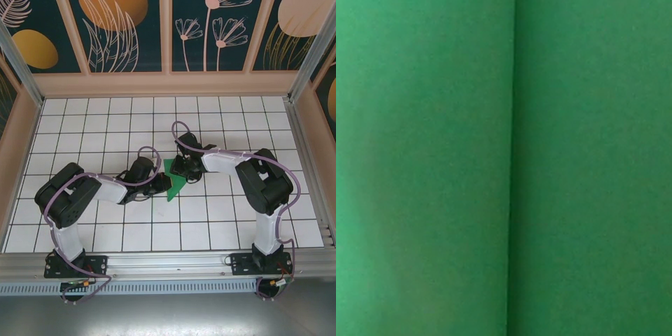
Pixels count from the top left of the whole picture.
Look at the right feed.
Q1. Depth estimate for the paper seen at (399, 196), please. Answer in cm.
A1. roughly 8.7 cm

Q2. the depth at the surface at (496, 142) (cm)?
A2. roughly 7.7 cm

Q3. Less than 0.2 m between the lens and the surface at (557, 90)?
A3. yes

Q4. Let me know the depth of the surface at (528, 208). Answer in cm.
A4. roughly 7.9 cm

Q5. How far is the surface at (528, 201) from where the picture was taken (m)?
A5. roughly 0.079 m

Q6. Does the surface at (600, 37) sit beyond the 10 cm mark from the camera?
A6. no

